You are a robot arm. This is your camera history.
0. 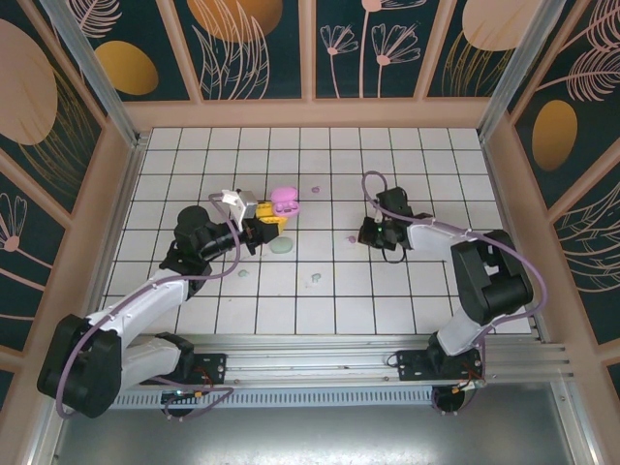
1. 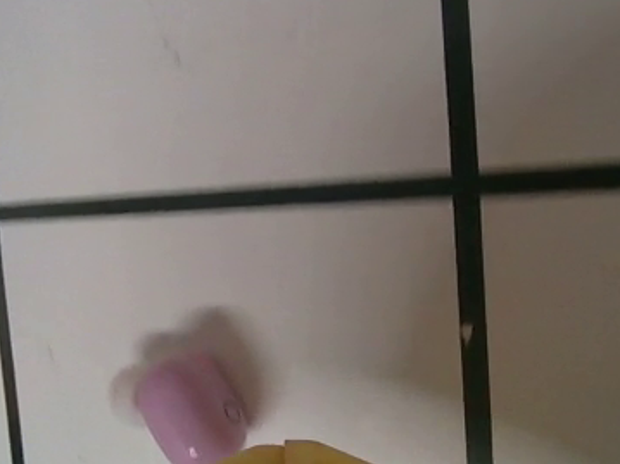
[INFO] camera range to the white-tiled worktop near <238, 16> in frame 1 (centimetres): 11
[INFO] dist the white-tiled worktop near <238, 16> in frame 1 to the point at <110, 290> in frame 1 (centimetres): 6
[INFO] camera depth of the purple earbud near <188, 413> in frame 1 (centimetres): 11
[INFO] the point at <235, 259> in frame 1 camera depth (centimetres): 12
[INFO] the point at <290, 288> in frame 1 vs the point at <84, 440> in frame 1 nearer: point at <290, 288> in frame 1
